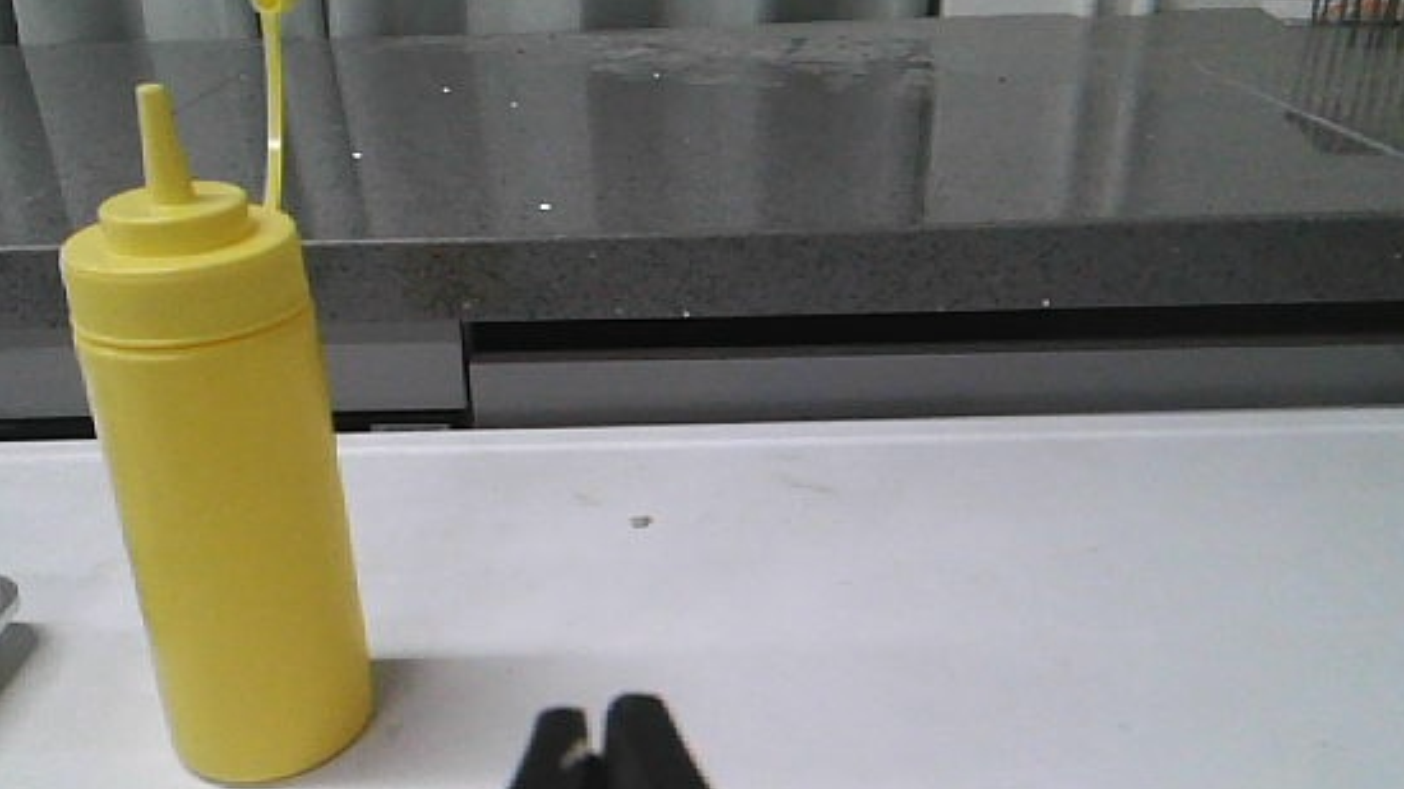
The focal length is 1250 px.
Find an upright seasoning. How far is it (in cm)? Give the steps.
Position in the image: (225, 483)
Edge pixels: (91, 403), (324, 375)
Size in pixels = √((324 − 91)² + (403 − 375)²) = 235 px
True size ≈ 6.0 cm
Depth = focal length × true size / size in pixels = 1250 × 6.0 / 235 = 31.9 cm
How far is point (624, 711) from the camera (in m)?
0.109
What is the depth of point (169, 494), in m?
0.335
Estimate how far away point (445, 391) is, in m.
0.608
